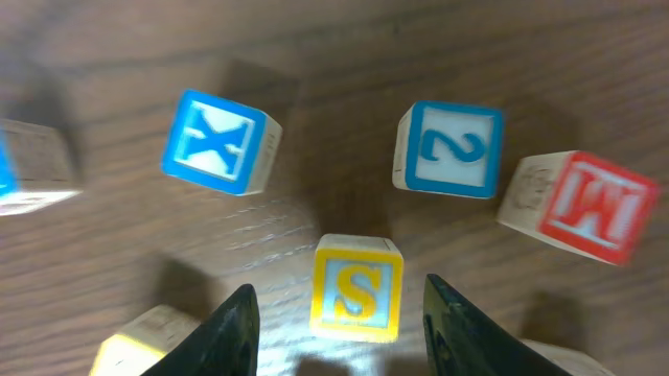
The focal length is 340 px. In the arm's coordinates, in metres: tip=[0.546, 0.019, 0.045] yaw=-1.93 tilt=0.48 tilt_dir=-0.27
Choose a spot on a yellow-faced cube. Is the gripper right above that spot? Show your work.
Yellow-faced cube: pixel (359, 265)
Spot straight below the gripper: (332, 295)
Gap right in the image ≈ 0.009 m
Gap up in the image ≈ 0.010 m
Image right, in the arm's axes = (cos(yaw), sin(yaw)) = (cos(-1.93), sin(-1.93)) = (-0.352, -0.936)
Image up, in the arm's axes = (-sin(yaw), cos(yaw)) = (0.936, -0.352)
Move = gap right * image right + gap up * image up = 0.009 * (-0.352, -0.936) + 0.010 * (0.936, -0.352) = (0.006, -0.012) m
Goal = tip + move = (0.546, 0.019) + (0.006, -0.012) = (0.552, 0.007) m
Distance to move = sqrt(0.006^2 + (-0.012)^2) = 0.013 m
Lined up (within 0.02 m)? 0.013 < 0.02, so yes
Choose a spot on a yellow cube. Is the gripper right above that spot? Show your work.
Yellow cube: pixel (150, 337)
Spot straight below the gripper: (332, 295)
Gap right in the image ≈ -0.067 m
Gap up in the image ≈ -0.020 m
Image right, in the arm's axes = (cos(yaw), sin(yaw)) = (cos(-1.93), sin(-1.93)) = (-0.352, -0.936)
Image up, in the arm's axes = (-sin(yaw), cos(yaw)) = (0.936, -0.352)
Move = gap right * image right + gap up * image up = -0.067 * (-0.352, -0.936) + (-0.020) * (0.936, -0.352) = (0.005, 0.070) m
Goal = tip + move = (0.546, 0.019) + (0.005, 0.070) = (0.551, 0.089) m
Distance to move = sqrt(0.005^2 + 0.070^2) = 0.070 m
Lined up (within 0.02 m)? 0.070 >= 0.02, so no
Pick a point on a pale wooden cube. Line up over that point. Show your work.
Pale wooden cube: pixel (38, 182)
Spot straight below the gripper: (332, 295)
Gap right in the image ≈ -0.114 m
Gap up in the image ≈ 0.037 m
Image right, in the arm's axes = (cos(yaw), sin(yaw)) = (cos(-1.93), sin(-1.93)) = (-0.352, -0.936)
Image up, in the arm's axes = (-sin(yaw), cos(yaw)) = (0.936, -0.352)
Move = gap right * image right + gap up * image up = -0.114 * (-0.352, -0.936) + 0.037 * (0.936, -0.352) = (0.075, 0.094) m
Goal = tip + move = (0.546, 0.019) + (0.075, 0.094) = (0.621, 0.113) m
Distance to move = sqrt(0.075^2 + 0.094^2) = 0.120 m
Lined up already (within 0.02 m)? 0.120 >= 0.02, so no
